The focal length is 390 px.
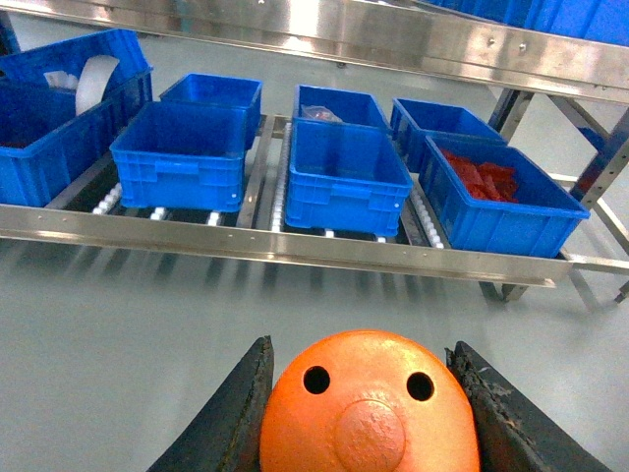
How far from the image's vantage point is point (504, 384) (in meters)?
0.075

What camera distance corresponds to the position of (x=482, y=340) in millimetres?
1342

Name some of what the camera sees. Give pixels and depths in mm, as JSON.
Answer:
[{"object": "orange cap", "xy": [369, 403], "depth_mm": 73}]

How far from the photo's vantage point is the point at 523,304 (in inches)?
59.24

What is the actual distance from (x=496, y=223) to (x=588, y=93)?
0.371 metres

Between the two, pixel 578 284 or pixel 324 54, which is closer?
pixel 324 54

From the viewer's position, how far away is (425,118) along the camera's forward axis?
5.788 feet

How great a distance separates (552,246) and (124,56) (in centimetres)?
157.6

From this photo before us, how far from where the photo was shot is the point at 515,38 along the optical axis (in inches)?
28.16

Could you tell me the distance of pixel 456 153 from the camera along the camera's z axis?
1.438 meters

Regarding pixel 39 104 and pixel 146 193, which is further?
pixel 39 104

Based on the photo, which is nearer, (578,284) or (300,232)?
(300,232)

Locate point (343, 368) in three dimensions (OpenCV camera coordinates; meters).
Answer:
(0.005, 0.025, 0.079)

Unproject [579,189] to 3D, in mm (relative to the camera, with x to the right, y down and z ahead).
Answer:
(819, -176, 1230)

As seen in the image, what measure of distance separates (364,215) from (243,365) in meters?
1.029

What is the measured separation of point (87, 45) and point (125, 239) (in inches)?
28.34

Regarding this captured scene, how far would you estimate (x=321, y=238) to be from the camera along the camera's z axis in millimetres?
1039

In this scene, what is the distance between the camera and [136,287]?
128.6 cm
